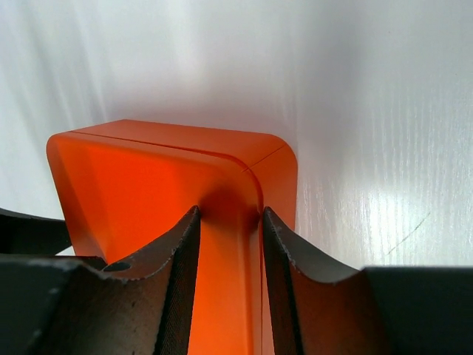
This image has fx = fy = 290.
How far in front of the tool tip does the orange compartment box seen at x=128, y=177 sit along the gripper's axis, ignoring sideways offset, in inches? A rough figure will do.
About 1 inch, forward only.

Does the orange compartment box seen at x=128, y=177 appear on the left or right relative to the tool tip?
Left, I think.

